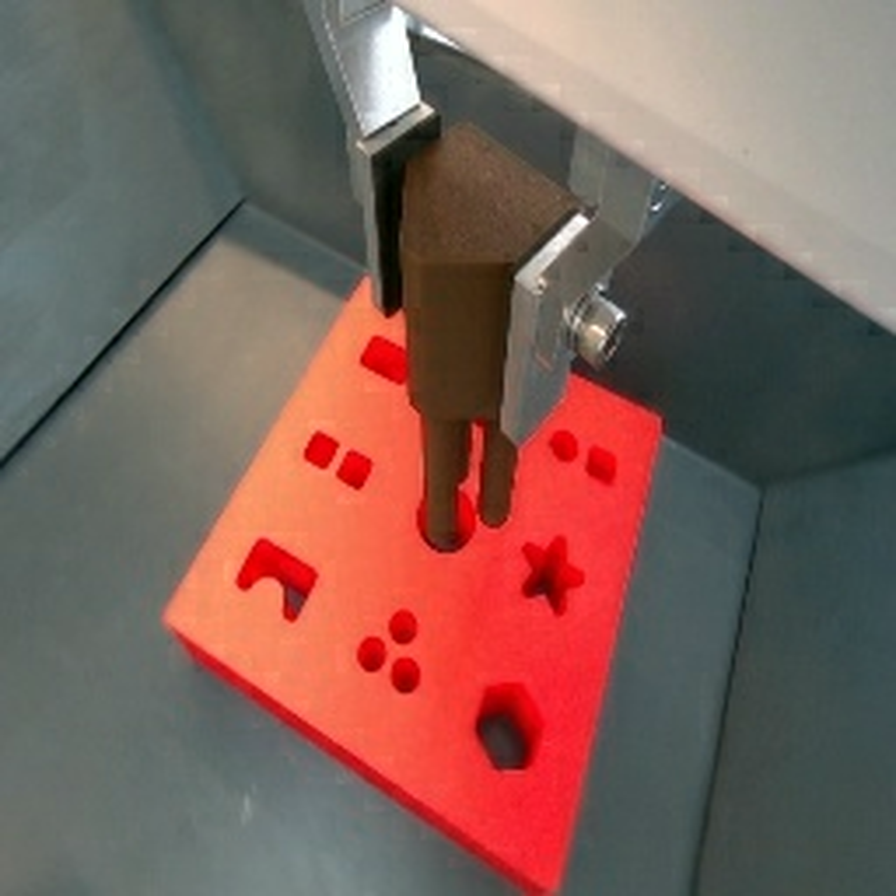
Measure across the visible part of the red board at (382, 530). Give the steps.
Actual span ≈ 22.7 cm
Opposite edges: (258, 458), (609, 663)
Span in the image = √((609 - 258)² + (663 - 458)²) = 406 px
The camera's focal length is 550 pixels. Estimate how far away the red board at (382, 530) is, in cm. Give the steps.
Depth = focal length · actual span / span in the image = 550 · 22.7 / 406 = 30.8 cm
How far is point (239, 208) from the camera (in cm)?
51.5
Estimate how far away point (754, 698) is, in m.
0.326
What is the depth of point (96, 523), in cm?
37.5
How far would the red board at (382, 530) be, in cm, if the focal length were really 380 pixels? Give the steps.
Depth = focal length · actual span / span in the image = 380 · 22.7 / 406 = 21.2 cm
